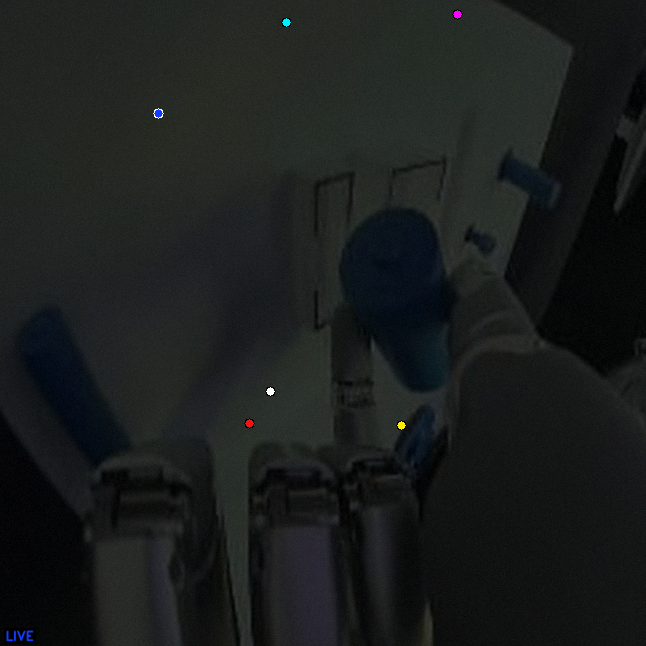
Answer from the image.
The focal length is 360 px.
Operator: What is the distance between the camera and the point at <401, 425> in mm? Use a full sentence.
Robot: Looking through the camera, the point at <401, 425> is about 328 mm away.
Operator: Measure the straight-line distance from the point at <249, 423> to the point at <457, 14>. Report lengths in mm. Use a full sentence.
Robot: Taking depth into account, the point at <249, 423> and the point at <457, 14> are 183 mm apart.
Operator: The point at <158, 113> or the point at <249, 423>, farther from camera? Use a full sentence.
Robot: Comparing the point at <158, 113> with the point at <249, 423>, the object at greater depth is the point at <249, 423>.
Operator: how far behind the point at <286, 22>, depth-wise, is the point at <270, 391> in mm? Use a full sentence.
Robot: Seen from the camera, the point at <270, 391> lies further off than the point at <286, 22> by about 68 mm.
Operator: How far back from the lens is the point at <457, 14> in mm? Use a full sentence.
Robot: Relative to the camera, the point at <457, 14> sits at a depth of 145 mm.
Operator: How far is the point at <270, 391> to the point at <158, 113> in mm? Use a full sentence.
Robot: The point at <270, 391> and the point at <158, 113> are 109 mm apart.
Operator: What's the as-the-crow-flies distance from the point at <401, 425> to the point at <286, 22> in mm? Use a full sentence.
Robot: The distance from the point at <401, 425> to the point at <286, 22> is 285 mm.
